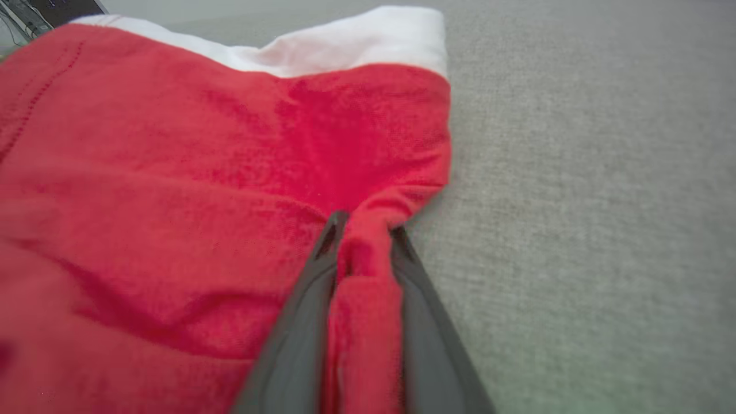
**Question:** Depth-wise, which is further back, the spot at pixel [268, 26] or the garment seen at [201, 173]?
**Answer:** spot at pixel [268, 26]

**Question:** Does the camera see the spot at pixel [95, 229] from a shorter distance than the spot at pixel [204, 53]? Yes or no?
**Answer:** Yes.

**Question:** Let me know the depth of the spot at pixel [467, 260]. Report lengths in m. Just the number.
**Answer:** 0.083

